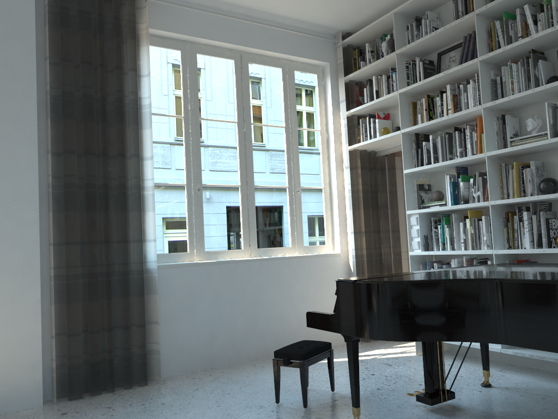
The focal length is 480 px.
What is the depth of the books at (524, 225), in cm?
360.1
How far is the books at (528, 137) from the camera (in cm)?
354.1
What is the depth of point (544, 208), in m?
3.452
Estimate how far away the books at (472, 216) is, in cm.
395.0
